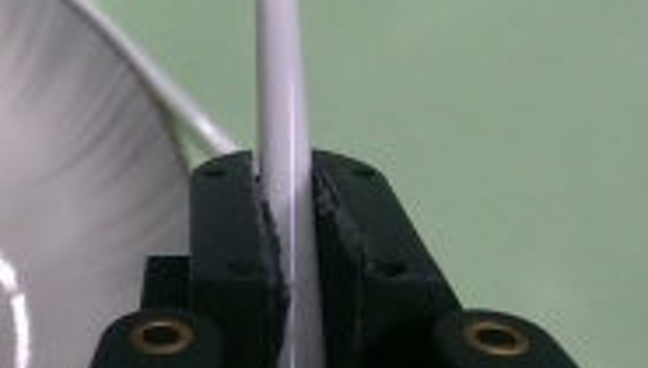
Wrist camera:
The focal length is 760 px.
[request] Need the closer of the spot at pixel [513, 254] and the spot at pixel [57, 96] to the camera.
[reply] the spot at pixel [57, 96]
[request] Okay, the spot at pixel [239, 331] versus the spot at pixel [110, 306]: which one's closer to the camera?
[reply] the spot at pixel [239, 331]
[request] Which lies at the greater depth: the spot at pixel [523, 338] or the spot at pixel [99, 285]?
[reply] the spot at pixel [99, 285]
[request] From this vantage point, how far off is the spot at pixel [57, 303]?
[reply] about 15.5 centimeters
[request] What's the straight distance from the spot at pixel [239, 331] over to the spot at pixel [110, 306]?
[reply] about 9.1 centimeters
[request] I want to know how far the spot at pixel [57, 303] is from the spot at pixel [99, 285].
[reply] about 1.0 centimeters
